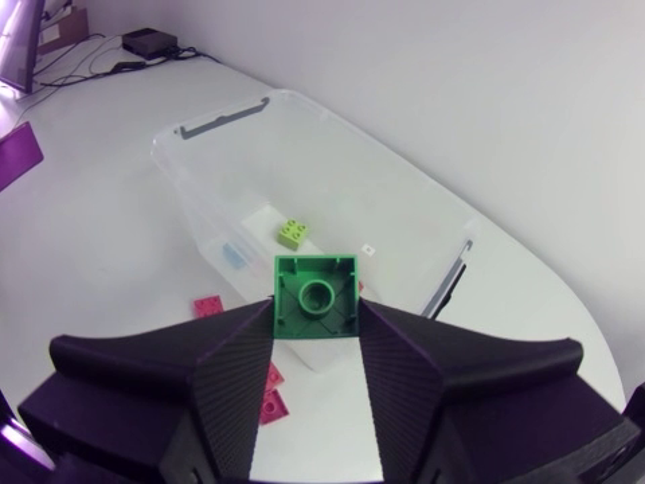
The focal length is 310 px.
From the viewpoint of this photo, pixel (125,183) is 42.1 centimetres away.
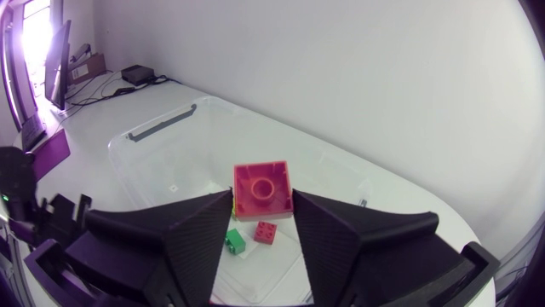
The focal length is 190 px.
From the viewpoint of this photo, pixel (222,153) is 33.1 centimetres away.
